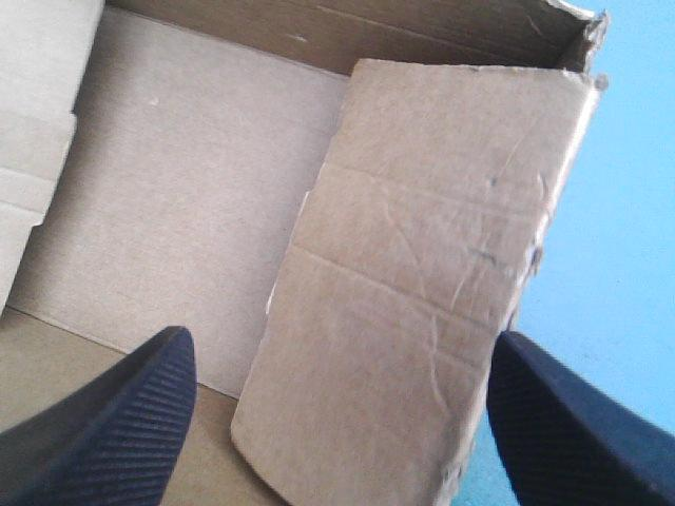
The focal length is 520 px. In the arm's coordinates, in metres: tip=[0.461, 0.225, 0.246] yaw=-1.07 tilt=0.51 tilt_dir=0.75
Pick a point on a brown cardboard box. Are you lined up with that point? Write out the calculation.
Brown cardboard box: at (205, 132)
Where the gripper would land: (359, 347)
Error right in the image: about -0.095 m
Error up in the image: about 0.104 m
Image right, in the arm's axes = (cos(yaw), sin(yaw)) = (cos(-1.07), sin(-1.07)) = (0.480, -0.877)
Image up, in the arm's axes = (-sin(yaw), cos(yaw)) = (0.877, 0.480)
Move = error right * image right + error up * image up = -0.095 * (0.480, -0.877) + 0.104 * (0.877, 0.480) = (0.046, 0.133) m
Target = tip + move = (0.461, 0.225) + (0.046, 0.133) = (0.507, 0.358) m
Length of the move = sqrt(0.046^2 + 0.133^2) = 0.141 m
Lined up (within 0.02 m)? 0.141 >= 0.02, so no
